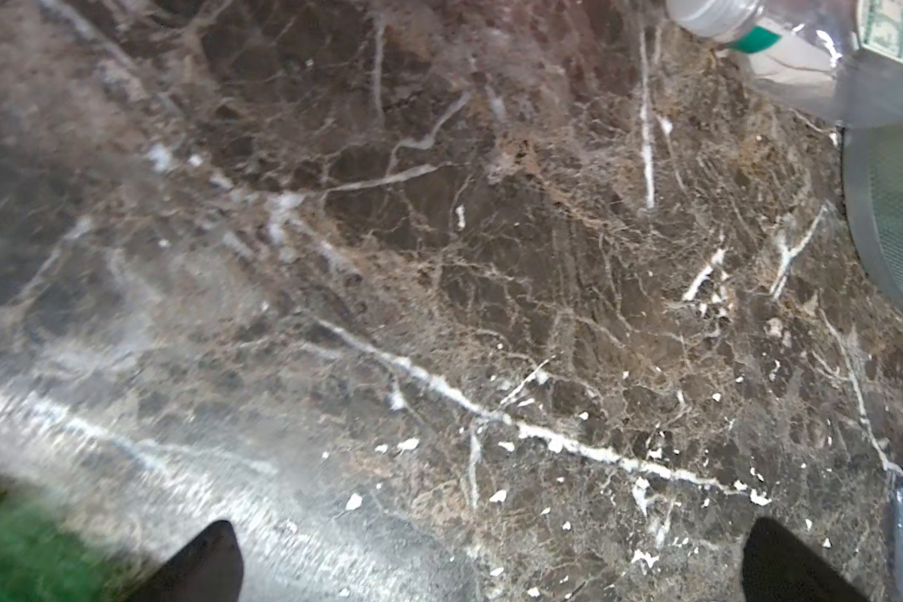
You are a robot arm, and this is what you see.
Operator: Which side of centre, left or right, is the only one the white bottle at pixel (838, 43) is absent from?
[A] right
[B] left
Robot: [B]
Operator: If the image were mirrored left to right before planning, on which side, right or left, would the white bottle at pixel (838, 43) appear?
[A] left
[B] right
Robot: [A]
